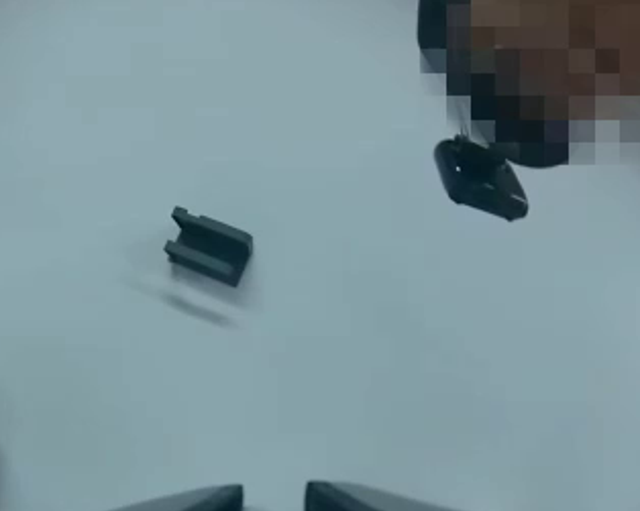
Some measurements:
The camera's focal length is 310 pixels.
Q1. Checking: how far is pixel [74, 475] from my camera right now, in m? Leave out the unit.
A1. 0.456

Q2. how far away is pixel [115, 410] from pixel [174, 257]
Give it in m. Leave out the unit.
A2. 0.381

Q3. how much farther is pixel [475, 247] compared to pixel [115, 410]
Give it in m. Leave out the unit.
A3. 0.284

